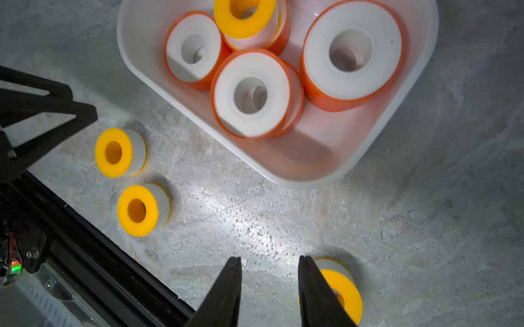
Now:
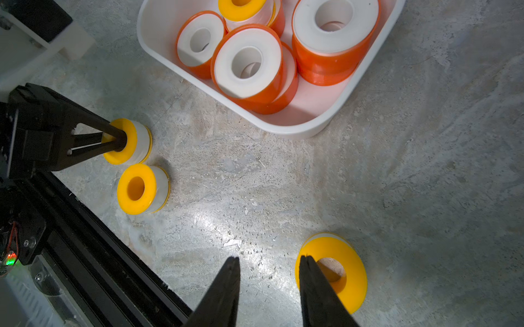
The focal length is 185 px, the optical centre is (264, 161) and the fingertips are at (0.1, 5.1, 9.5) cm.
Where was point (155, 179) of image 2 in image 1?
[156, 203]
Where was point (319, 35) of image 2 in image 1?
[333, 74]
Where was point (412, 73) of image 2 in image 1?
[424, 105]
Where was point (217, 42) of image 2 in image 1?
[214, 57]
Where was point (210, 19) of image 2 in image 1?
[203, 22]
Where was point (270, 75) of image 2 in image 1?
[277, 116]
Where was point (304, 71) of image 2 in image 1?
[311, 97]
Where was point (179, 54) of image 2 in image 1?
[169, 63]
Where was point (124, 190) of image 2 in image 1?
[125, 211]
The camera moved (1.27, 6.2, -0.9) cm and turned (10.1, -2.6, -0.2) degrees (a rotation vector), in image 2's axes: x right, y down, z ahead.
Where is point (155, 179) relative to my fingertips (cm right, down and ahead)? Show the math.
Match in image 1: (156, 203)
Lens distortion: small
With the camera's turn undone = (156, 203) rotated by (-10.1, 2.6, 0.2) degrees = (161, 237)
Parallax in y = 237 − 179 = 58 px
Pixels from centre = 237 − 161 = 76 px
Depth = (focal length × move down − pixels from centre × move ahead) ÷ parallax = (185 × 6.2 − 76 × (-0.9)) ÷ 58 = (1147 − (-68.4)) ÷ 58 = 1215.4 ÷ 58 = 21.0 cm
Right of the camera ≈ -12.5 cm
Down from the camera ≈ 1.9 cm
From the fingertips = (right, down, depth) − fingertips = (-12.5, 1.9, 21.0) − (0.1, 5.1, 9.5) = (-12.6, -3.2, 11.5) cm
Between the fingers? no
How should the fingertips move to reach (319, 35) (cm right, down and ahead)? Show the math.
Match in image 1: (333, 74)
Lens distortion: small
With the camera's turn undone = (333, 74) rotated by (-10.1, 2.6, 0.2) degrees = (338, 110)
Parallax in y = 110 − 35 = 75 px
Pixels from centre = 110 − 161 = -51 px
Depth = (focal length × move down − pixels from centre × move ahead) ÷ parallax = (185 × 6.2 − (-51) × (-0.9)) ÷ 75 = (1147 − 45.9) ÷ 75 = 1101.1 ÷ 75 = 14.7 cm
Right of the camera ≈ 4.4 cm
Down from the camera ≈ -9.4 cm
From the fingertips = (right, down, depth) − fingertips = (4.4, -9.4, 14.7) − (0.1, 5.1, 9.5) = (4.3, -14.5, 5.2) cm
Between the fingers? no
